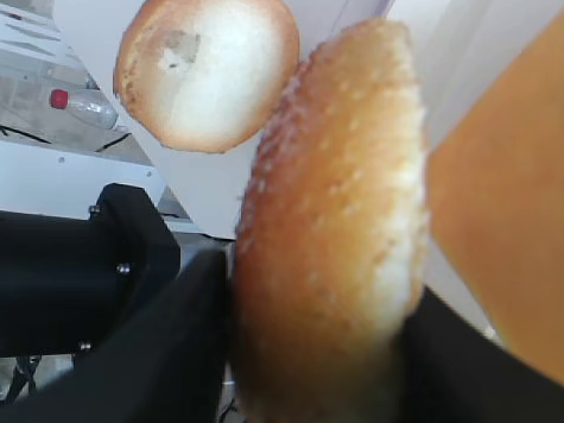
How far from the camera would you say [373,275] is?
3.49 inches

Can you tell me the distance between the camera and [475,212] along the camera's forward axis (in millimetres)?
181

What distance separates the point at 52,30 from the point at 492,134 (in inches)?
44.96

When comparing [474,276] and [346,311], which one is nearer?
[346,311]

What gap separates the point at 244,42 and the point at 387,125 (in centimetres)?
21.4

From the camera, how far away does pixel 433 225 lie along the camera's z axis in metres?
0.193

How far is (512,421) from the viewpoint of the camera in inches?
2.45

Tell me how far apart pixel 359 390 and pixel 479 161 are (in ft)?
0.364

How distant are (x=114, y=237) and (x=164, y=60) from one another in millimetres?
196

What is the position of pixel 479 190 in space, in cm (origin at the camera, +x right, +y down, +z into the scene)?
(6.2, -0.7, 18.0)

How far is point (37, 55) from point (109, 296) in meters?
0.895

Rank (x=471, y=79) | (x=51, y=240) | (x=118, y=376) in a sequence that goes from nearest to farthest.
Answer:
1. (x=118, y=376)
2. (x=471, y=79)
3. (x=51, y=240)

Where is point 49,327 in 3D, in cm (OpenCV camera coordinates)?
(-15.8, 7.8, 40.7)

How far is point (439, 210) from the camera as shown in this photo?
0.628 feet

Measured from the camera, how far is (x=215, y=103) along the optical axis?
298mm

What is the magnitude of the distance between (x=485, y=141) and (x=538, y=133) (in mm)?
17

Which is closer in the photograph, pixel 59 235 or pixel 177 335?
pixel 177 335

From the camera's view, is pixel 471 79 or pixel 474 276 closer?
pixel 474 276

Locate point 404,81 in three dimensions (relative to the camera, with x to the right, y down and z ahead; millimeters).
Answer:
(20, -22, 95)

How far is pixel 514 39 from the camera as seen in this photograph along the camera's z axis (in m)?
0.232

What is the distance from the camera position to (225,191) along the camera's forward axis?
36.3 cm

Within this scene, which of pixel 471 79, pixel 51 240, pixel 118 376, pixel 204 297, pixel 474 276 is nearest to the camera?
pixel 118 376

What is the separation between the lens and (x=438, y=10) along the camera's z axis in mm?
255
